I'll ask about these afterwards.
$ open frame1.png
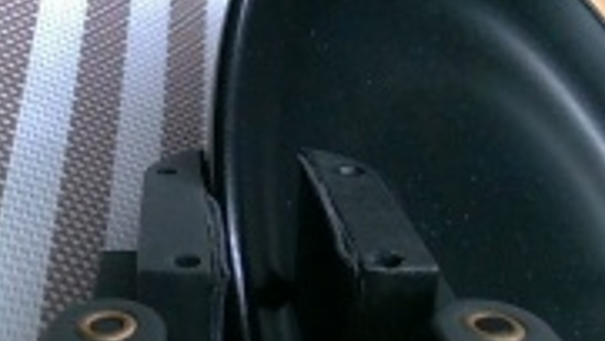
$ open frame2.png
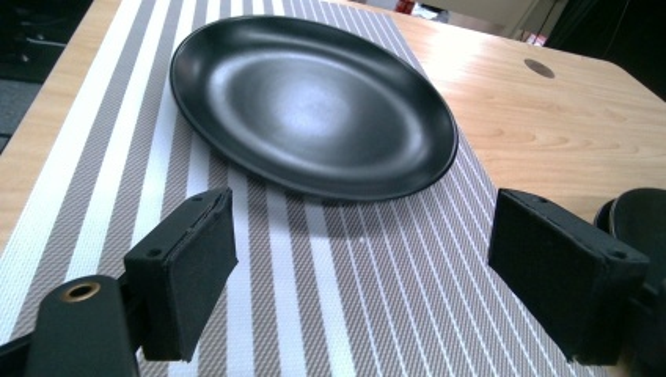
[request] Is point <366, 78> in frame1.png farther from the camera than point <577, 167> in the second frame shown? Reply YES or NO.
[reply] NO
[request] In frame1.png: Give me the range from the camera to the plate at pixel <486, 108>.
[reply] 8.8 inches
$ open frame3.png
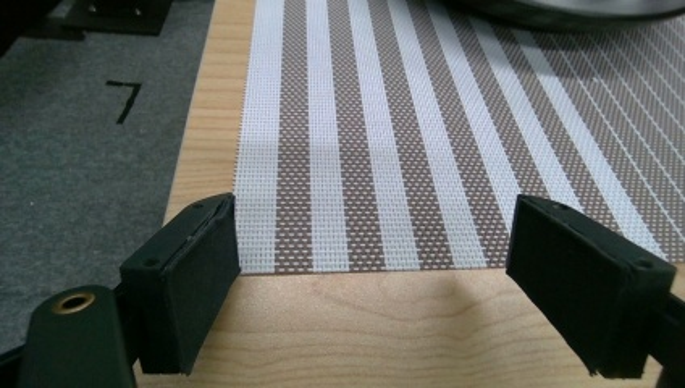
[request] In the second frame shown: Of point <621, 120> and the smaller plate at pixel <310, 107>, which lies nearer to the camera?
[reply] the smaller plate at pixel <310, 107>
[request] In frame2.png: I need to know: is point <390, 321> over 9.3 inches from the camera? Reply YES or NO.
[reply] NO
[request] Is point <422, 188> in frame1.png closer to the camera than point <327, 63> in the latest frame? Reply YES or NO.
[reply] NO
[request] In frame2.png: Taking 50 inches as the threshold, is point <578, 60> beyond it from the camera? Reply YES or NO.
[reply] NO
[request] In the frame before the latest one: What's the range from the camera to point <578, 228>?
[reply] 2.8 inches
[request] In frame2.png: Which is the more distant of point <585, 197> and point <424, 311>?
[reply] point <585, 197>
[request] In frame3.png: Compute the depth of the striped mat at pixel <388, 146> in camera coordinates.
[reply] 5.4 inches
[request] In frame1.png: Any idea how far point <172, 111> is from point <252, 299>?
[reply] 3.5 inches
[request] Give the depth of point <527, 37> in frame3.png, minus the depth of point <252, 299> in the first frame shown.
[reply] 4.0 inches
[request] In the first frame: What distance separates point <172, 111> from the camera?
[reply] 6.7 inches
